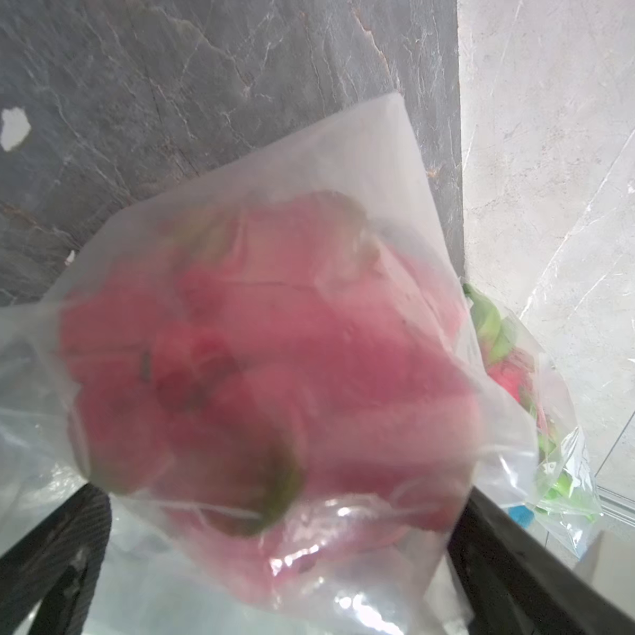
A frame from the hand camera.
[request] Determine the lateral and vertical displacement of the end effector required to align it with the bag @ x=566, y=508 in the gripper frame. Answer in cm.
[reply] 26.6 centimeters right, 21.4 centimeters down
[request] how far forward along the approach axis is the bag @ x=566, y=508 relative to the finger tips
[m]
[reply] 0.147 meters
